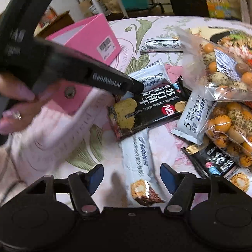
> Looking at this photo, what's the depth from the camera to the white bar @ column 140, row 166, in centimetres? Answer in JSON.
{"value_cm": 16.3}
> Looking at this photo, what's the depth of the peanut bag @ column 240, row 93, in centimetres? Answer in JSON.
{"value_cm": 9.7}
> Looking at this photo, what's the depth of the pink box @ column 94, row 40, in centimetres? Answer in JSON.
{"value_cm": 24.6}
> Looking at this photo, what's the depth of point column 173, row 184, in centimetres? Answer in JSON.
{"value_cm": 9.8}
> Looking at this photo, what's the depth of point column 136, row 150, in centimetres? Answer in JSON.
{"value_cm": 17.3}
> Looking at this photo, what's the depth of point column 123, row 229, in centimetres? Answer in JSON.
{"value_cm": 4.4}
